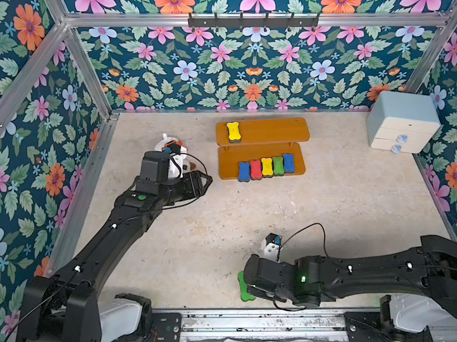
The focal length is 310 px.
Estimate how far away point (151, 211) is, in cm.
61.3
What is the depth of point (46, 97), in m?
0.909
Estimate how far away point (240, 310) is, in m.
0.789
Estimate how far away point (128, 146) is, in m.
1.129
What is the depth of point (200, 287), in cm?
82.0
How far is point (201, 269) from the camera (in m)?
0.853
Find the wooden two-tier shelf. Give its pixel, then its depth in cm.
(273, 148), 109.1 cm
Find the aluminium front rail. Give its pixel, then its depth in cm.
(210, 337), 74.7 cm
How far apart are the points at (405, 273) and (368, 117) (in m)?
0.817
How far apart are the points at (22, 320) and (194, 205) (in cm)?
59.1
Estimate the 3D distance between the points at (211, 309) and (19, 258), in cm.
51.9
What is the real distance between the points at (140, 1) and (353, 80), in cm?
79.3
